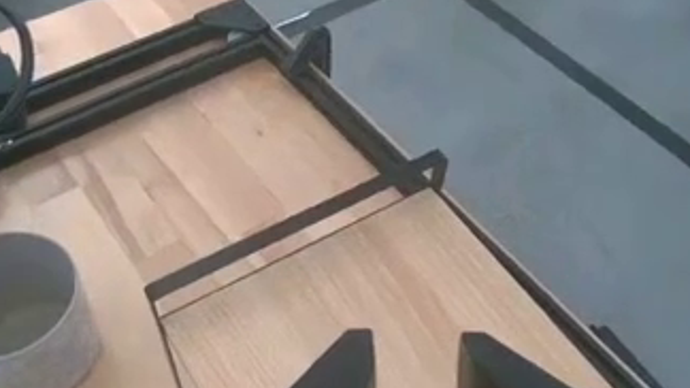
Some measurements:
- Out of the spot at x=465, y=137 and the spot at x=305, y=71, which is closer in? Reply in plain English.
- Checking the spot at x=465, y=137 against the spot at x=305, y=71, the one with less depth is the spot at x=305, y=71.
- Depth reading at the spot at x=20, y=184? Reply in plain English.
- The picture puts the spot at x=20, y=184 at a depth of 643 millimeters.
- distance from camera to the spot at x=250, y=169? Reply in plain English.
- From where the picture was taken, the spot at x=250, y=169 is about 665 millimeters away.
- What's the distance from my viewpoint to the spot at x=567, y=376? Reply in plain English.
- From the lens, the spot at x=567, y=376 is about 380 millimeters away.
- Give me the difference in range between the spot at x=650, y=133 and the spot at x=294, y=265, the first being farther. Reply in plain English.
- The extra depth of the spot at x=650, y=133 over the spot at x=294, y=265 is 1528 millimeters.
